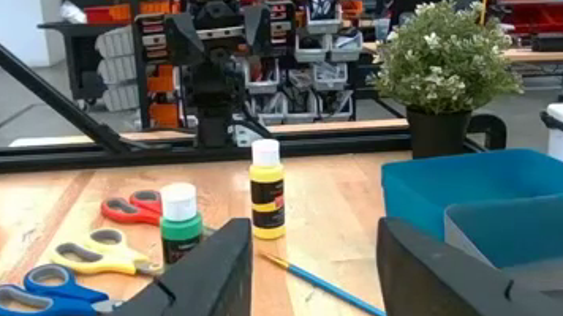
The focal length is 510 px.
(1) Give me the direct distance from the surface at (261,261) to the surface at (307,11). (Unit: inches) Leave out the unit.
Solution: 77.0
(2) Give me the direct distance from the surface at (377,312) to the surface at (356,269). (Unit: inches) Leave out the unit.
Solution: 2.7
(3) Give me the direct distance from the surface at (35,185) to the surface at (38,169). (Unit: inches) Leave out the unit.
Solution: 2.4
(4) Range to the surface at (356,269)? (Unit: inches) Leave out the unit.
Solution: 18.5
(5) The surface at (38,169) — depth? (Unit: inches) Leave out the unit.
Solution: 28.9
(6) Is the surface at (307,11) or the surface at (35,185) the nearer one?
Solution: surface at (35,185)
(7) How far off is the surface at (377,312) from whoever took this picture? (Unit: inches) Leave out the unit.
Solution: 15.8
(8) please estimate depth for the surface at (261,261)
(Unit: inches) Leave out the unit.
Solution: 19.0
